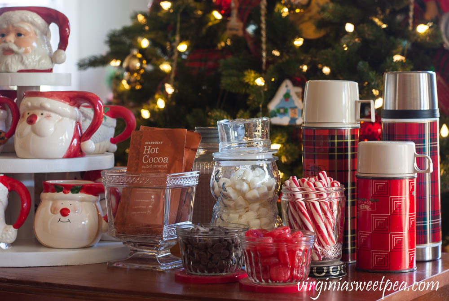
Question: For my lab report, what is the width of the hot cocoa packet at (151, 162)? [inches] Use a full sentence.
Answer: Edge to edge, the hot cocoa packet at (151, 162) spans 3.1 in.

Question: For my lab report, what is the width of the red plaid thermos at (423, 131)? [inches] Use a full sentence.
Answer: Edge to edge, the red plaid thermos at (423, 131) spans 3.1 in.

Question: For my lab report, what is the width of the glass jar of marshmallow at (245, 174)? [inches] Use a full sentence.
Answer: Edge to edge, the glass jar of marshmallow at (245, 174) spans 3.6 in.

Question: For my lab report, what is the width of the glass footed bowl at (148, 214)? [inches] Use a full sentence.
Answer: Edge to edge, the glass footed bowl at (148, 214) spans 5.1 in.

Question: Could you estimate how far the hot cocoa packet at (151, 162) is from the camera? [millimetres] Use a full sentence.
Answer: The distance from the camera to the hot cocoa packet at (151, 162) is 1246 mm.

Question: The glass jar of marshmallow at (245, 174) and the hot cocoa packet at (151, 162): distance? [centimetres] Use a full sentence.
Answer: The actual distance between the glass jar of marshmallow at (245, 174) and the hot cocoa packet at (151, 162) is close to 13.7 cm.

